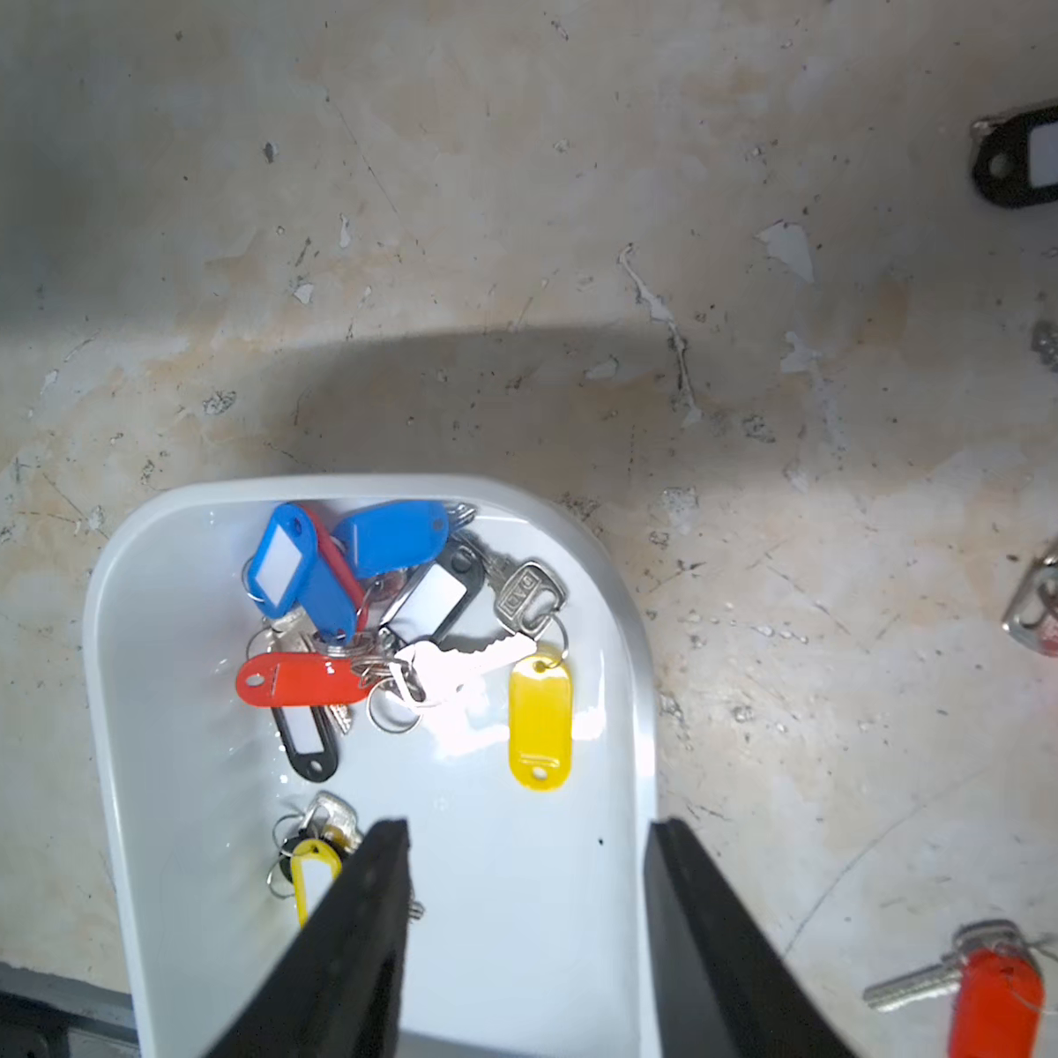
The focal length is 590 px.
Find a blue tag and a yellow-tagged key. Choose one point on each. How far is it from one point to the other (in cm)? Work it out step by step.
Blue tag: at (392, 534), depth ~ 20.6 cm
Yellow-tagged key: at (540, 685), depth ~ 20.8 cm
Offset in the image plane ~ 7.1 cm
Depth offset = 20.8 - 20.6 = 0.2 cm
Straight-line distance = sqrt(offset in the image plane**2 + depth offset**2) = sqrt(7.1**2 + 0.2**2) = 7.1 cm
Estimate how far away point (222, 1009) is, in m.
0.216
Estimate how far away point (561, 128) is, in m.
0.185
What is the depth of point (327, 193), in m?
0.205
